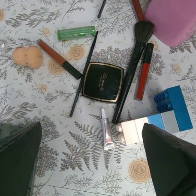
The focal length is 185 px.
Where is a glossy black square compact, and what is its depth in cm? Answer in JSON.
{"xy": [102, 81], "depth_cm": 31.3}
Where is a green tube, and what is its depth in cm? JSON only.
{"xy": [75, 32], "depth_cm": 32.9}
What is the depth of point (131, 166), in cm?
31.4
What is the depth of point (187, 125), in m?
0.256
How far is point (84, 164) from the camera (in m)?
0.318
